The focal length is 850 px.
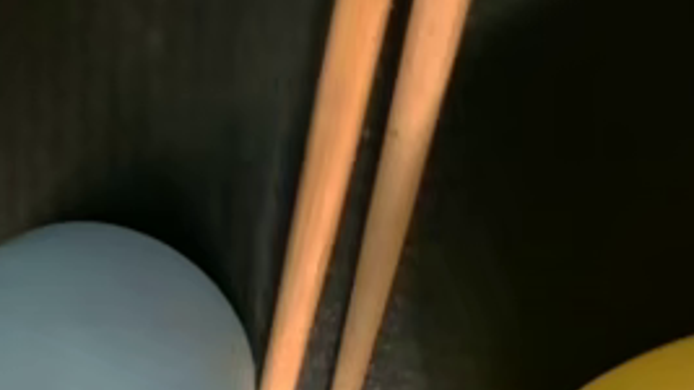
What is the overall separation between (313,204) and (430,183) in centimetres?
1.8

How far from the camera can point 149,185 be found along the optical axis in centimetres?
14.3

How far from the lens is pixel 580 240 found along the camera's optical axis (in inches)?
5.46

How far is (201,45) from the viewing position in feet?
0.437

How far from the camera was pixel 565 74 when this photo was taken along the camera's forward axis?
0.426ft

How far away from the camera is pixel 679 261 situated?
5.44 inches

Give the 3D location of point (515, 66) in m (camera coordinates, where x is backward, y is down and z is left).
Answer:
(-0.130, -0.018, -0.023)

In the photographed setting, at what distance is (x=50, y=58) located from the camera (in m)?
0.136

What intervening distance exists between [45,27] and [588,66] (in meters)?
0.082

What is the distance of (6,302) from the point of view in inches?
4.14

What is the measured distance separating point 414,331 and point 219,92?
5.2 centimetres

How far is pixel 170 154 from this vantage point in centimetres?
14.0

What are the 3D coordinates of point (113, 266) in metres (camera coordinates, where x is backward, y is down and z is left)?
(-0.128, 0.011, 0.037)

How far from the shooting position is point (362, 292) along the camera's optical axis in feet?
0.467

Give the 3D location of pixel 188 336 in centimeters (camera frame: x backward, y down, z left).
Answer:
(-12.4, 2.1, 2.4)

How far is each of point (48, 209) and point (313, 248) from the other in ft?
0.160

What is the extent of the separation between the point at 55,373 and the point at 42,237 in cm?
4.6

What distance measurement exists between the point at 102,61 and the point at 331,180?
0.042 metres
